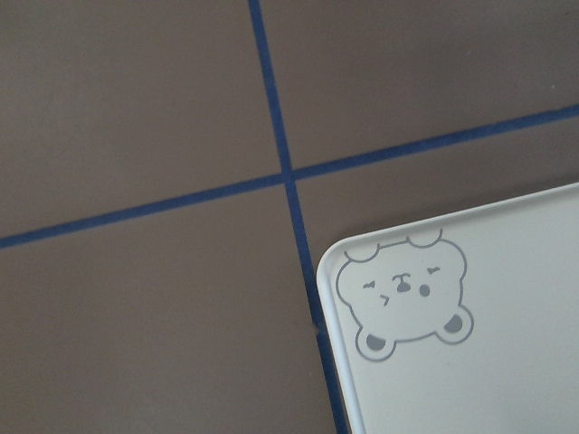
What's the depth to pixel <225, 395>, in inches? Reply in plain English.
Measured from the camera, pixel <225, 395> is 14.9 inches away.
Could you check if pixel <120, 392> is closer to the camera than 20 inches?
yes
What's the z-distance of pixel <428, 53> from the camera, in inches? Reply in plain English.
Measured from the camera, pixel <428, 53> is 14.4 inches away.
what is distance between pixel <213, 118> and pixel <225, 395>
[inches] Reply in plain English.
Pixel <225, 395> lies at a distance from pixel <213, 118> of about 9.8 inches.
Estimate, in the real 3D scene, the distance from pixel <497, 302> to pixel <120, 392>. [inches] Reply in plain English.
The distance of pixel <497, 302> from pixel <120, 392> is about 13.6 inches.
Let me know the depth of pixel <140, 246>. [inches] Reply in plain English.
In this image, the depth of pixel <140, 246> is roughly 15.2 inches.
Checking: how far is pixel <140, 246> from pixel <195, 399>, in inches? Reply in plain English.
Going straight from pixel <140, 246> to pixel <195, 399> covers 5.8 inches.
